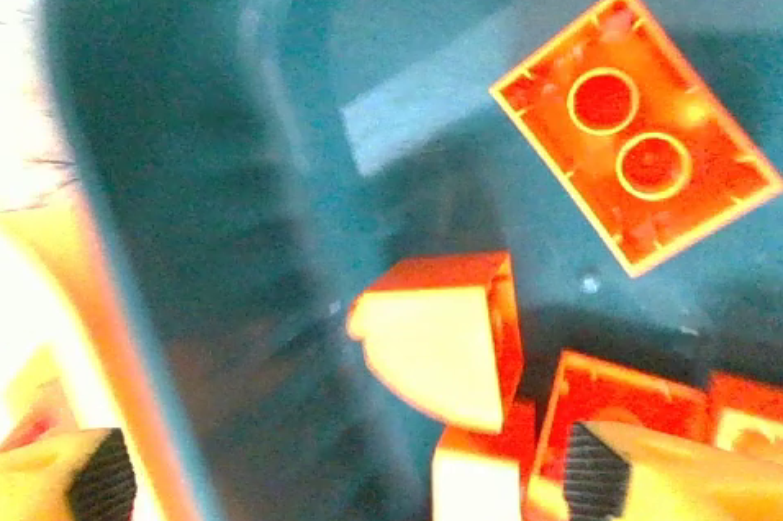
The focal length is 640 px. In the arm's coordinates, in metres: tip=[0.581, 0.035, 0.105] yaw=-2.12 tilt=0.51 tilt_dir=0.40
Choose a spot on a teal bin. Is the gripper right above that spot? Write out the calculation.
Teal bin: pixel (292, 2)
Spot straight below the gripper: (440, 345)
Offset right in the image ≈ -0.044 m
Offset up in the image ≈ 0.077 m
Image right, in the arm's axes = (cos(yaw), sin(yaw)) = (cos(-2.12), sin(-2.12)) = (-0.522, -0.853)
Image up, in the arm's axes = (-sin(yaw), cos(yaw)) = (0.853, -0.522)
Move = offset right × image right + offset up × image up = -0.044 × (-0.522, -0.853) + 0.077 × (0.853, -0.522) = (0.089, -0.003) m
Target = tip + move = (0.581, 0.035) + (0.089, -0.003) = (0.670, 0.032) m
Length of the move = √(0.089² + (-0.003)²) = 0.089 m
Lined up (within 0.02 m)? 0.089 ≥ 0.02, so no
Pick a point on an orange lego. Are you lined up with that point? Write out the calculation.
Orange lego: pixel (652, 158)
Spot straight below the gripper: (440, 345)
Offset right in the image ≈ 0.040 m
Offset up in the image ≈ 0.040 m
Image right, in the arm's axes = (cos(yaw), sin(yaw)) = (cos(-2.12), sin(-2.12)) = (-0.522, -0.853)
Image up, in the arm's axes = (-sin(yaw), cos(yaw)) = (0.853, -0.522)
Move = offset right × image right + offset up × image up = 0.040 × (-0.522, -0.853) + 0.040 × (0.853, -0.522) = (0.013, -0.055) m
Target = tip + move = (0.581, 0.035) + (0.013, -0.055) = (0.594, -0.020) m
Length of the move = √(0.013² + (-0.055)²) = 0.057 m
Lined up (within 0.02 m)? 0.057 ≥ 0.02, so no
